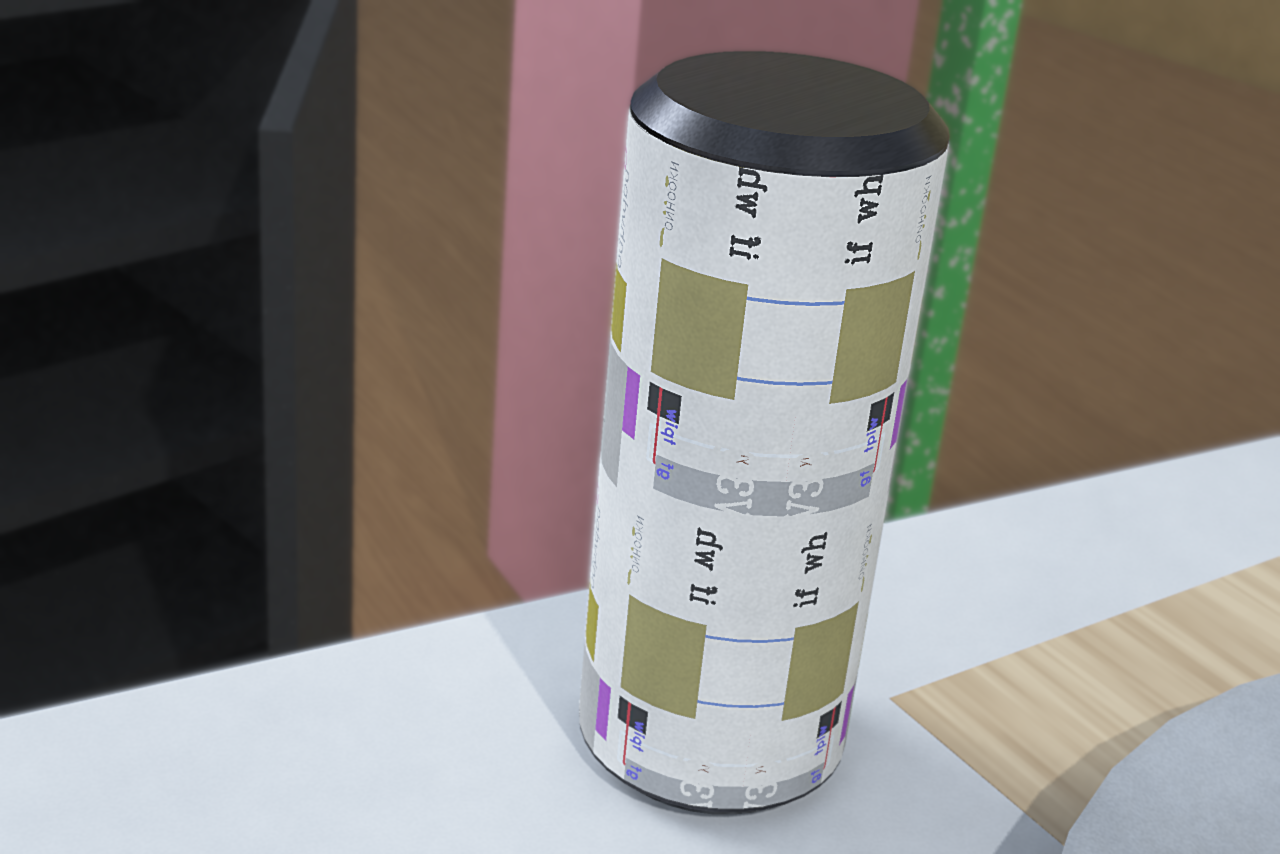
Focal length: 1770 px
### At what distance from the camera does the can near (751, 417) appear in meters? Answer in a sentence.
The scene depth at the can near (751, 417) is 0.290 m.

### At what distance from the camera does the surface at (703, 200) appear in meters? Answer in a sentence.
The scene depth at the surface at (703, 200) is 0.276 m.

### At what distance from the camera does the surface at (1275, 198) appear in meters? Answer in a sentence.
The scene depth at the surface at (1275, 198) is 3.082 m.

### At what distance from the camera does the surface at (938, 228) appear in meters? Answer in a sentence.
The scene depth at the surface at (938, 228) is 1.670 m.

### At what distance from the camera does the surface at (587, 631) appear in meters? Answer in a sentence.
The scene depth at the surface at (587, 631) is 0.337 m.

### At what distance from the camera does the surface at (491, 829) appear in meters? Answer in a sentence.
The scene depth at the surface at (491, 829) is 0.325 m.

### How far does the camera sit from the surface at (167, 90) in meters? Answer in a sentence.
Seen from the camera, the surface at (167, 90) lies at a depth of 1.186 m.

